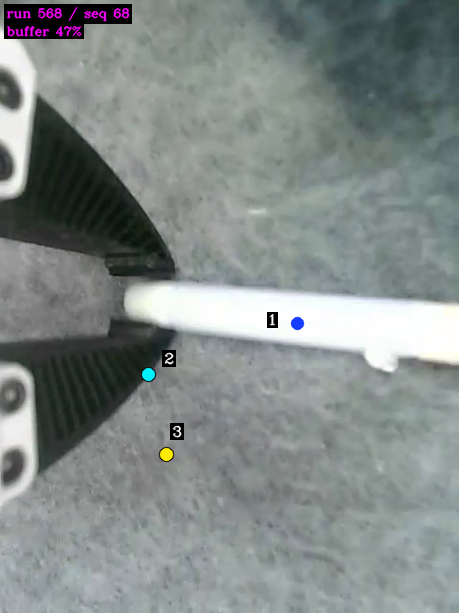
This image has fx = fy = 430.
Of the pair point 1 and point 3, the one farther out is point 3.
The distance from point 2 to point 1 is 44 mm.
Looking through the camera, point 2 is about 119 mm away.
